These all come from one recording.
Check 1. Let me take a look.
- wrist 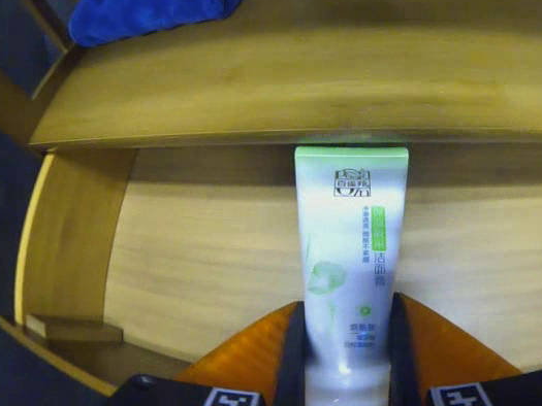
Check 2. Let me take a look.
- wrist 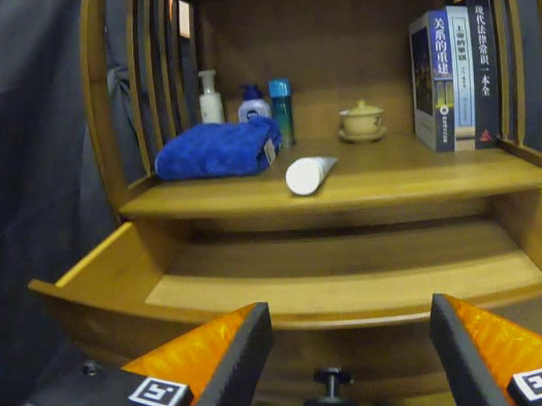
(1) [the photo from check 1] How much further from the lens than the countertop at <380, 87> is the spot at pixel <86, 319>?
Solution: 11.4 centimetres
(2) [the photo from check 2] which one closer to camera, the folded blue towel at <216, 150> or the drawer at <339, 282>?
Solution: The drawer
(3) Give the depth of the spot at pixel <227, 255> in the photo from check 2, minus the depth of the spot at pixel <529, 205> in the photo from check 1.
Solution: 28.7 centimetres
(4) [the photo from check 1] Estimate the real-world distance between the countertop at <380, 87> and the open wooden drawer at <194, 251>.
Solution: 23.6 centimetres
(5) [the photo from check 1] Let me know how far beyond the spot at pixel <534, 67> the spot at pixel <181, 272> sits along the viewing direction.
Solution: 16.6 centimetres
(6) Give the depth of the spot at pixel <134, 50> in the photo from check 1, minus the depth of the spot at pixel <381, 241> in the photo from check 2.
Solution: -24.0 centimetres
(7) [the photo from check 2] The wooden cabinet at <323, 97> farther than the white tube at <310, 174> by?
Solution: 30.4 centimetres
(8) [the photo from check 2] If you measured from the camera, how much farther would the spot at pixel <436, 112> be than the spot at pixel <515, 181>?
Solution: 13.2 centimetres
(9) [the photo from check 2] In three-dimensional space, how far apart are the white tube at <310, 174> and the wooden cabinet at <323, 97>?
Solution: 38.3 centimetres
